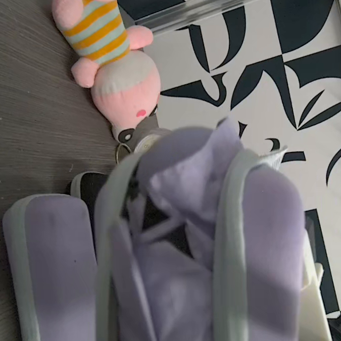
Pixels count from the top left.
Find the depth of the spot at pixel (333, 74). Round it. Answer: 70 cm
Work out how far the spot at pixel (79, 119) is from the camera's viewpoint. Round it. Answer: 47 cm
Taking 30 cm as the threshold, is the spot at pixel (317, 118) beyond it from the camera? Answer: yes
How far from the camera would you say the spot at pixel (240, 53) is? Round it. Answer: 77 cm
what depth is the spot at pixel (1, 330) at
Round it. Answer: 29 cm
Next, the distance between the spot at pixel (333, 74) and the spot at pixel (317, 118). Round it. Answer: 10 cm
